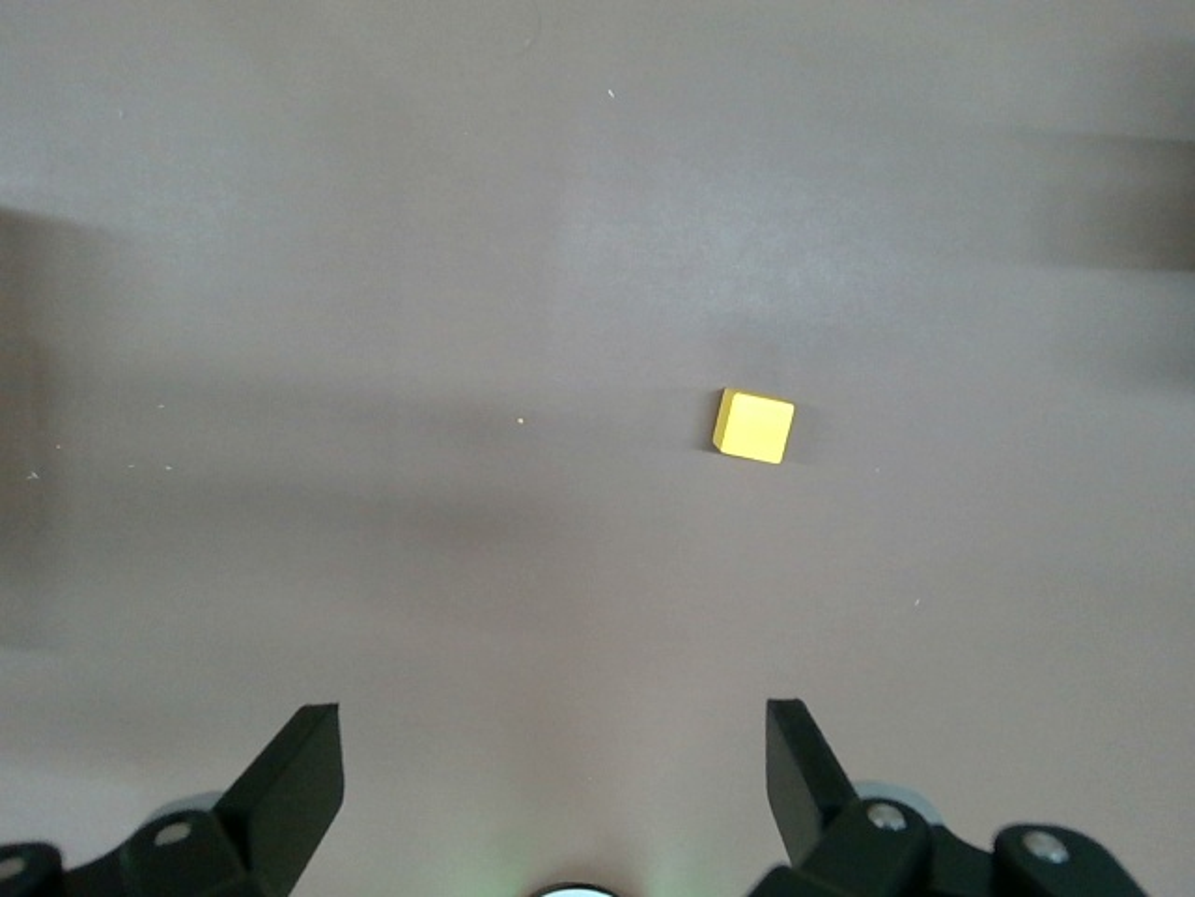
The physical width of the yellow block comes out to 56mm.
